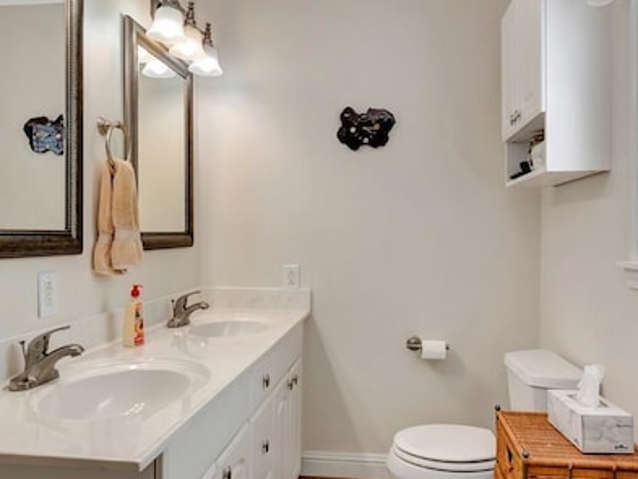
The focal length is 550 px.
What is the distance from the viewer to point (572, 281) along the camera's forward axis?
2159mm

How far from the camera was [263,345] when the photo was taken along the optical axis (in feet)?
5.96

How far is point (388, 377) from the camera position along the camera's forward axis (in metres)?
2.70

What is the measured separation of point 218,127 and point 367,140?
2.51 ft

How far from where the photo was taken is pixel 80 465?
925 mm

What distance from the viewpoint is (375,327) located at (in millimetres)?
2696

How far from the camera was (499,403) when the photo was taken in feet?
8.65

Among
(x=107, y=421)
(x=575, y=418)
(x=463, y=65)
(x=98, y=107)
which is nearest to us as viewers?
(x=107, y=421)

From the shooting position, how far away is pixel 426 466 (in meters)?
2.01

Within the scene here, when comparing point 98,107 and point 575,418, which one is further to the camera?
point 98,107

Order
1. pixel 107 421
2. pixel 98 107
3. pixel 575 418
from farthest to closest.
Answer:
pixel 98 107, pixel 575 418, pixel 107 421

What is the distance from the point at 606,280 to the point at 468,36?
136 centimetres

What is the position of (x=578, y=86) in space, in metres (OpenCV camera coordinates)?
(0.83, -0.49, 1.76)

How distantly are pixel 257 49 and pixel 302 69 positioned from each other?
10.2 inches

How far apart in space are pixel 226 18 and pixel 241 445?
2096 mm

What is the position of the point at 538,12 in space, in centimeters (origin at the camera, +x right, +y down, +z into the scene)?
(72, -75, 179)

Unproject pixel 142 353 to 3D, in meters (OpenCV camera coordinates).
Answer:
(-0.55, 0.35, 1.70)

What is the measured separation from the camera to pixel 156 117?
2.23m

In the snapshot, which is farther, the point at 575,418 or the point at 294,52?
the point at 294,52

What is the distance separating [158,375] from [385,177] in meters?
1.54

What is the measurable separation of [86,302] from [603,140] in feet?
5.63

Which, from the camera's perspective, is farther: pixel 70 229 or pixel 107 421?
pixel 70 229

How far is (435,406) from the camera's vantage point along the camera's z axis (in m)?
2.67
